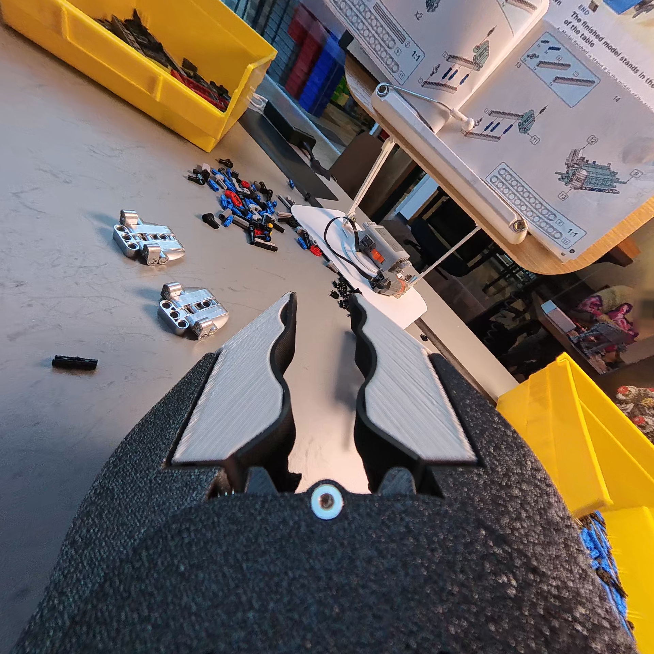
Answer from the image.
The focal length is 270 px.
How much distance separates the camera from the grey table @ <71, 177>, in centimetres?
19.7 cm

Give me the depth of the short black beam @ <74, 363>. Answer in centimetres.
13.1 cm

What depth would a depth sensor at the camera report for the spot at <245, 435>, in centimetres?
6.8 cm

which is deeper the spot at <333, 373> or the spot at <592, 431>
the spot at <592, 431>

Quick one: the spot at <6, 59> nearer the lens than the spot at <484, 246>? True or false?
true

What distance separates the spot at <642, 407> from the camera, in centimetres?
36.2 cm

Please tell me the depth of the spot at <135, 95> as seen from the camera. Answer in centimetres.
28.3 cm

